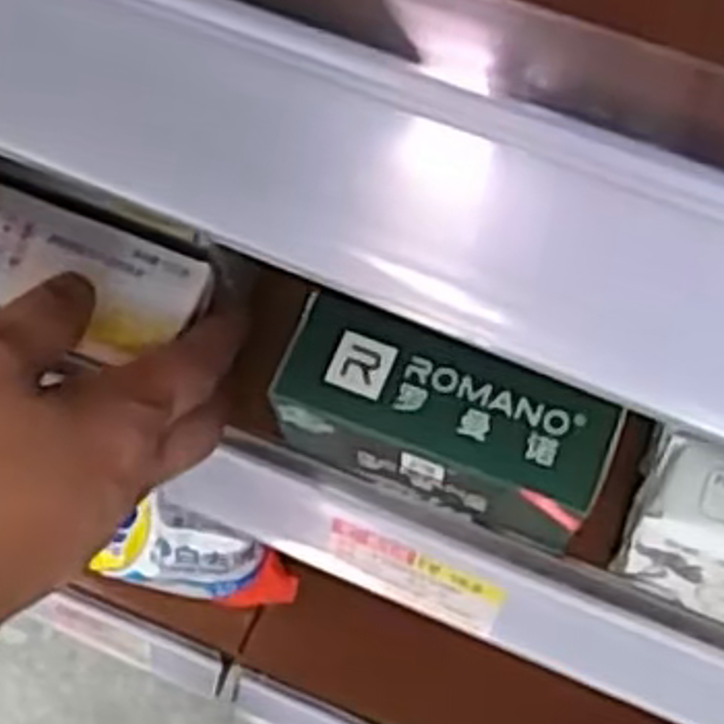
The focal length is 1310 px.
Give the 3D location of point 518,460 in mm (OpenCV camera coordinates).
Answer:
(45, 28, 374)

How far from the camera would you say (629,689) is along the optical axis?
440mm

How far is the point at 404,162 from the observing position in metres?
0.180

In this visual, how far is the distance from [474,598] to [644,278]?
0.284 meters

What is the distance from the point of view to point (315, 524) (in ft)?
1.490

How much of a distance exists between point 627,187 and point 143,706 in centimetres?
83.9

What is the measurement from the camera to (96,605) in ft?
2.581

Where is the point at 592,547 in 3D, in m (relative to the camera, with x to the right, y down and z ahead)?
(0.075, 0.060, 0.422)

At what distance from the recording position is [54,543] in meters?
0.337

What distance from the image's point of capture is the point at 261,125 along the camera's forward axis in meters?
0.188

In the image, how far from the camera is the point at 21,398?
1.077 ft

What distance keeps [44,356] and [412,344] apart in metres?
0.107

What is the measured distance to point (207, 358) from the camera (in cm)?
38.8

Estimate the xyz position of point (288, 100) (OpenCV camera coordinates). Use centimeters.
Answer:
(-1.0, -3.6, 18.2)

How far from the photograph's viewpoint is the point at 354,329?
1.271ft
